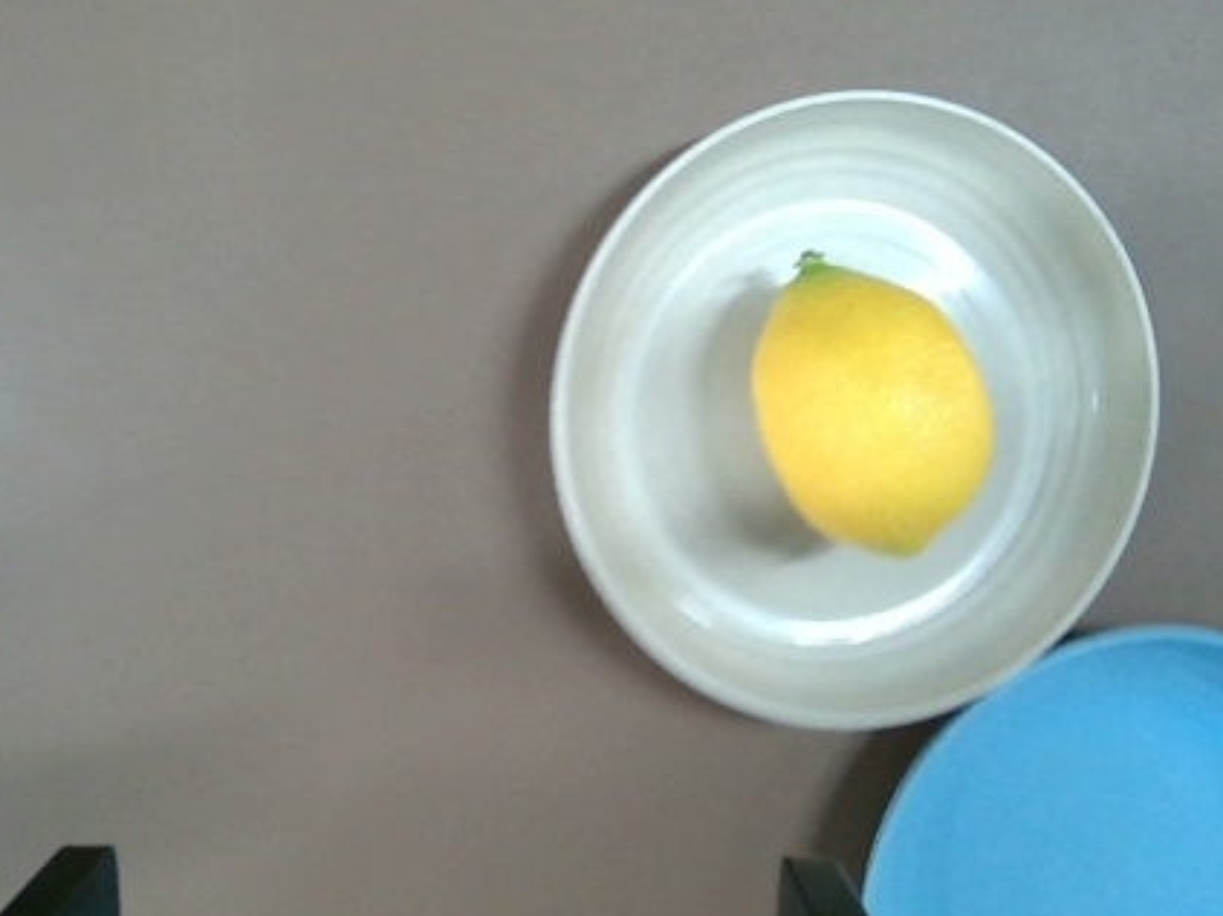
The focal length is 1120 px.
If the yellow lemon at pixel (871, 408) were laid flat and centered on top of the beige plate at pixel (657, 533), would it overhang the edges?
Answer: no
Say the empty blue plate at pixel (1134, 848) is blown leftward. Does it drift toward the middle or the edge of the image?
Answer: the middle
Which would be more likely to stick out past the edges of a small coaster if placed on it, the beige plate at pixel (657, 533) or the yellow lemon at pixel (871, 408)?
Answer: the beige plate
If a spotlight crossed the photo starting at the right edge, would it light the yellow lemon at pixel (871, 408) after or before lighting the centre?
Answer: before
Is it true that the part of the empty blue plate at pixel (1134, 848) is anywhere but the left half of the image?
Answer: yes
